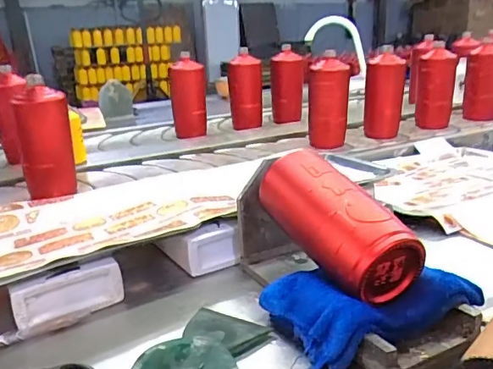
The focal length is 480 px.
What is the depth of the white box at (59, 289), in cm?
49.8
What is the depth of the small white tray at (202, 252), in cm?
58.1
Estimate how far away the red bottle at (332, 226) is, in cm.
46.9
